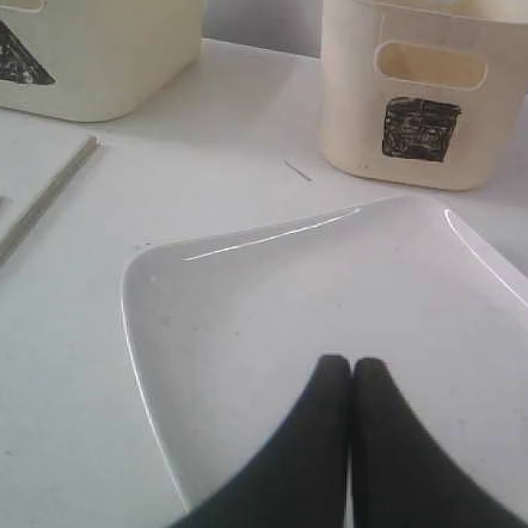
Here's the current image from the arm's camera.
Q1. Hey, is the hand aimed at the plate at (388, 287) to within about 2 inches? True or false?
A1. false

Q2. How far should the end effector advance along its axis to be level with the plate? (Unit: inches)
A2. 9.6 inches

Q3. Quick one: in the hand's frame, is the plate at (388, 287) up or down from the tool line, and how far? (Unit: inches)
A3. down 3.5 inches

